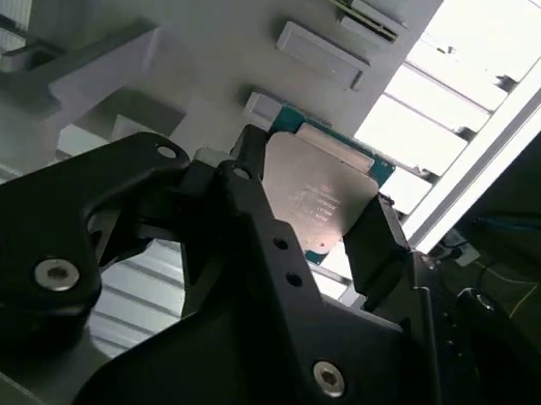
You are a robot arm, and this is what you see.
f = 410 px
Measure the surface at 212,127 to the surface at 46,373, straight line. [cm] 23.9 centimetres
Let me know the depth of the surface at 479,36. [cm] 24.4 centimetres
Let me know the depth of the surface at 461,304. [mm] 107 millimetres
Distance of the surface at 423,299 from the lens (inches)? 3.8 inches
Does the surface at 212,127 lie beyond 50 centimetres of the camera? no
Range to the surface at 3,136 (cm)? 14.3 centimetres
